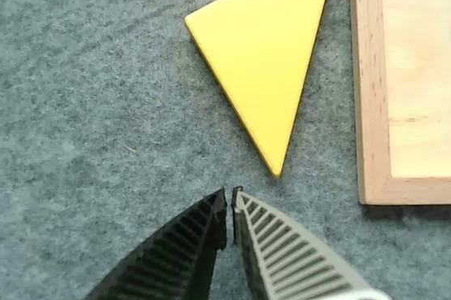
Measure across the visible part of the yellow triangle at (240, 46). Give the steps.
Real size: about 4.4 cm
Edges: (191, 34), (308, 64)
Size in pixels = sqrt((308 - 191)^2 + (64 - 34)^2) = 121 px
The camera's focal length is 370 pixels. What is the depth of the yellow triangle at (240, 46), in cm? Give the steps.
Distance = focal length * real size / size in pixels = 370 * 4.4 / 121 = 13.5 cm
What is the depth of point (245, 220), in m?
0.110
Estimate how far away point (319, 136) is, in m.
0.139
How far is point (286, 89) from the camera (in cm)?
13.2
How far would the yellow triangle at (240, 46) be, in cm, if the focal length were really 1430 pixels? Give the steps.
Distance = focal length * real size / size in pixels = 1430 * 4.4 / 121 = 52.0 cm
